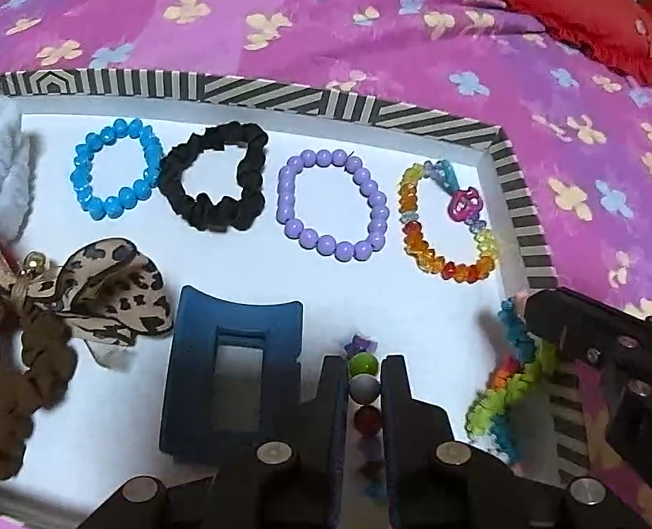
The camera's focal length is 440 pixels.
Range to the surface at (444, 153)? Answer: 0.26 m
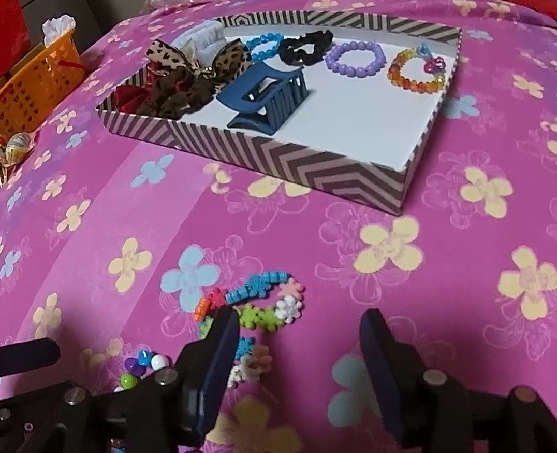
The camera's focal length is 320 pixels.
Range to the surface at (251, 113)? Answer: 0.23 m
